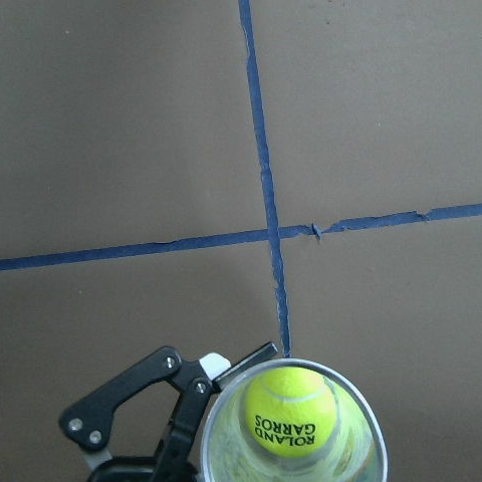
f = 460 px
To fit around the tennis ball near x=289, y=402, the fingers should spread 1.6 inches.
